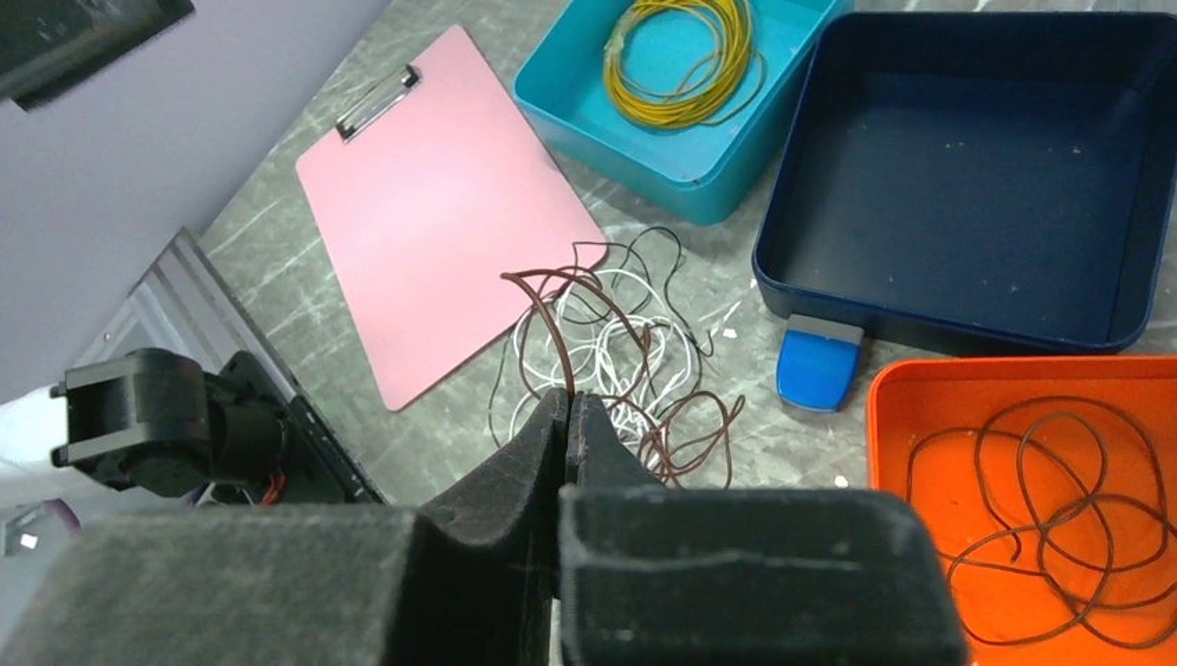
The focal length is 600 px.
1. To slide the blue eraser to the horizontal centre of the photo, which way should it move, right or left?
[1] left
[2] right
1
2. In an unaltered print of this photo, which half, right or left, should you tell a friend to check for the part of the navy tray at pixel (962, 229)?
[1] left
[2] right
2
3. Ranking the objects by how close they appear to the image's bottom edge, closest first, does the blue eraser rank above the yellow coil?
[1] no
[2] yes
2
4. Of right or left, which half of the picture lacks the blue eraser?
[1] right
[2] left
2
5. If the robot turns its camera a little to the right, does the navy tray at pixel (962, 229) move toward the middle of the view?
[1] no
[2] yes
2
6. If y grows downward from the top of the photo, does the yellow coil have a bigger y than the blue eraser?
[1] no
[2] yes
1
